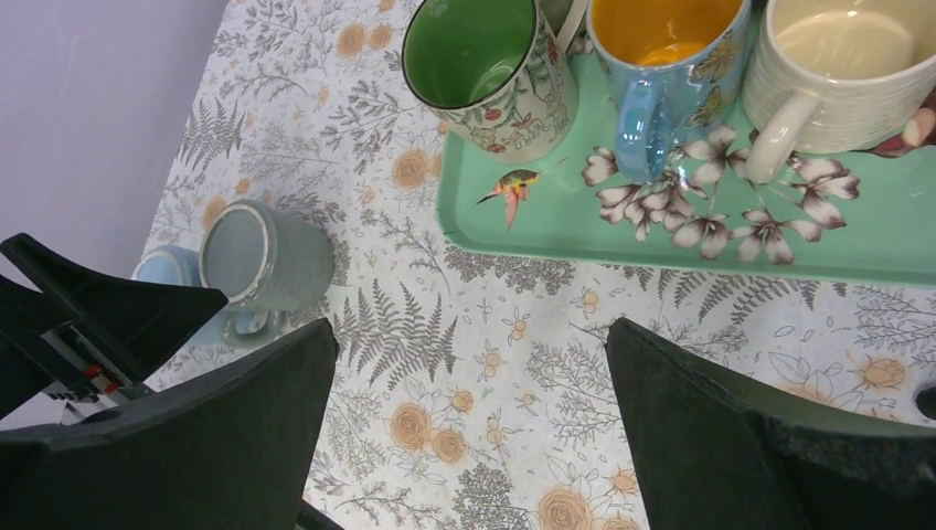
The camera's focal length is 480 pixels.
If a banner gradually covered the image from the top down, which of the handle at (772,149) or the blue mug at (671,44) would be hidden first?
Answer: the blue mug
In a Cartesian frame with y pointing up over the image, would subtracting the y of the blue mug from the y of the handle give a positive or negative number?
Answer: negative
